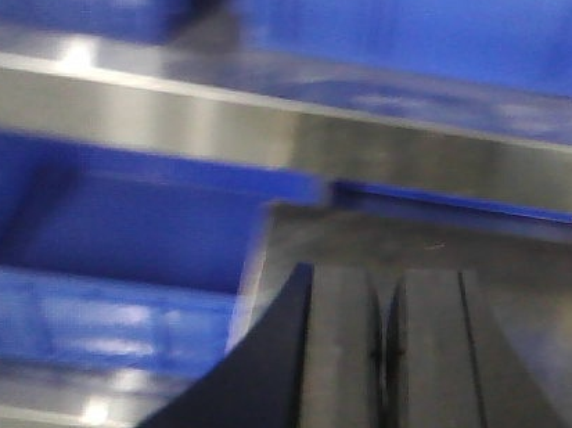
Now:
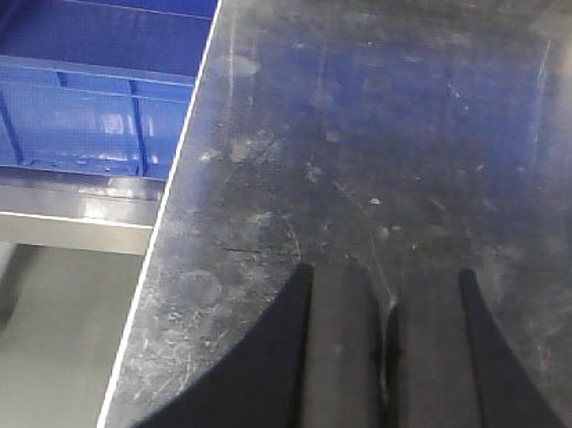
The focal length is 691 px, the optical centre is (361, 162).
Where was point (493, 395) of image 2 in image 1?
on the gripper
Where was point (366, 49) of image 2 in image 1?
hidden
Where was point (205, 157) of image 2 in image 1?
out of view
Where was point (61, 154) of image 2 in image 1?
[86, 349]
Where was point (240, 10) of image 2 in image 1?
hidden
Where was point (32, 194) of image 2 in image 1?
[56, 391]
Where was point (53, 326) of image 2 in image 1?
out of view
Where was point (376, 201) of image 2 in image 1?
out of view
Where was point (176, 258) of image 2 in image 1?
out of view
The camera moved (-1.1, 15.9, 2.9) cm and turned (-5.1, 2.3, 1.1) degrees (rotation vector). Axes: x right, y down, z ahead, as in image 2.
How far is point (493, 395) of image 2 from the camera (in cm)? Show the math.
Same point in image 1: it moves with the camera, so can't triangulate
Depth: about 8.4 cm
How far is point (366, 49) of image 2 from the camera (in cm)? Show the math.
Same point in image 1: hidden, so can't triangulate
Depth: about 39.3 cm
